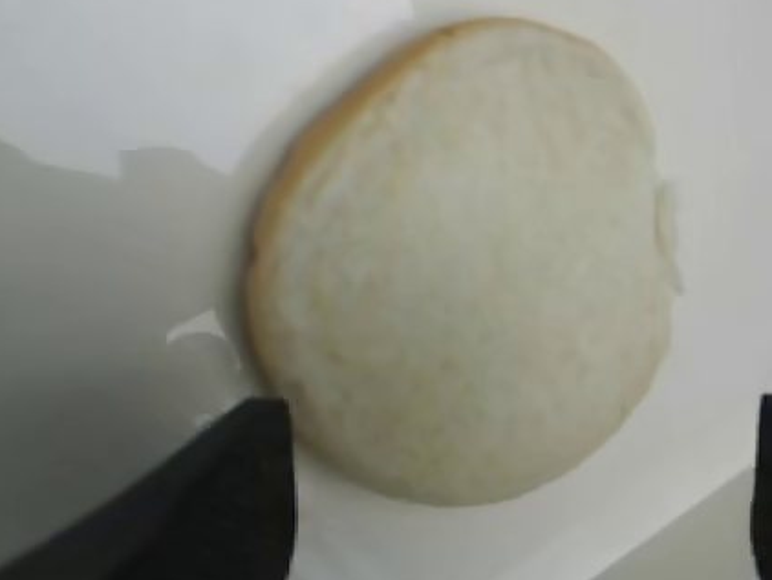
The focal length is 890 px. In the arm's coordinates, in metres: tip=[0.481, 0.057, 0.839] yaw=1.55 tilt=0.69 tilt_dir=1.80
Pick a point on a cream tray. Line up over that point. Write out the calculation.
Cream tray: pixel (756, 77)
Spot straight below the gripper: (370, 376)
Offset right in the image ≈ 0.110 m
Offset up in the image ≈ 0.048 m
Image right, in the arm's axes = (cos(yaw), sin(yaw)) = (cos(1.55), sin(1.55)) = (0.021, 1.000)
Image up, in the arm's axes = (-sin(yaw), cos(yaw)) = (-1.000, 0.021)
Move = offset right × image right + offset up × image up = 0.110 × (0.021, 1.000) + 0.048 × (-1.000, 0.021) = (-0.046, 0.111) m
Goal = tip + move = (0.481, 0.057) + (-0.046, 0.111) = (0.435, 0.168) m
Length of the move = √((-0.046)² + 0.111²) = 0.120 m
Lined up before the move (within 0.02 m)? 0.120 ≥ 0.02, so no
